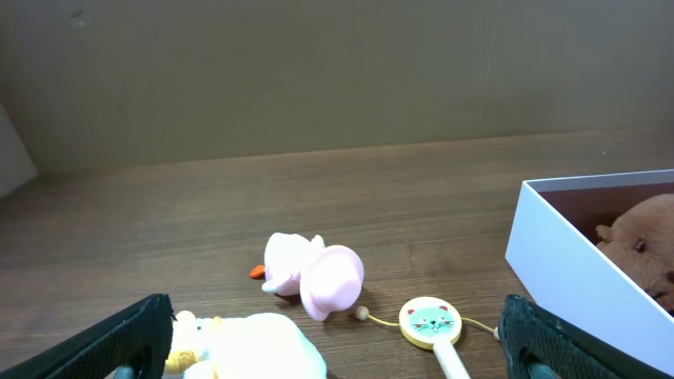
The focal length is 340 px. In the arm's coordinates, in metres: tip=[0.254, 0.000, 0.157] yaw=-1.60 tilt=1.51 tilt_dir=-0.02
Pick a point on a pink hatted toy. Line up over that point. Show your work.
Pink hatted toy: at (312, 270)
Where the gripper would land: below the image
Offset right in the image ≈ -0.029 m
Offset up in the image ≈ 0.144 m
Image right, in the arm's axes = (cos(yaw), sin(yaw)) = (cos(-1.60), sin(-1.60)) = (-0.029, -1.000)
Image up, in the arm's axes = (-sin(yaw), cos(yaw)) = (1.000, -0.029)
Move = offset right * image right + offset up * image up = -0.029 * (-0.029, -1.000) + 0.144 * (1.000, -0.029) = (0.145, 0.025) m
Goal = tip + move = (0.254, 0.000) + (0.145, 0.025) = (0.399, 0.025) m
Distance to move = sqrt(0.145^2 + 0.025^2) = 0.147 m
Lined up already (within 0.02 m)? 0.147 >= 0.02, so no
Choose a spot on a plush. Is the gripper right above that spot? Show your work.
Plush: at (637, 243)
Where the gripper would land: below the image
Offset right in the image ≈ 0.233 m
Offset up in the image ≈ 0.149 m
Image right, in the arm's axes = (cos(yaw), sin(yaw)) = (cos(-1.60), sin(-1.60)) = (-0.029, -1.000)
Image up, in the arm's axes = (-sin(yaw), cos(yaw)) = (1.000, -0.029)
Move = offset right * image right + offset up * image up = 0.233 * (-0.029, -1.000) + 0.149 * (1.000, -0.029) = (0.142, -0.237) m
Goal = tip + move = (0.254, 0.000) + (0.142, -0.237) = (0.396, -0.237) m
Distance to move = sqrt(0.142^2 + (-0.237)^2) = 0.276 m
Lined up (within 0.02 m)? 0.276 >= 0.02, so no
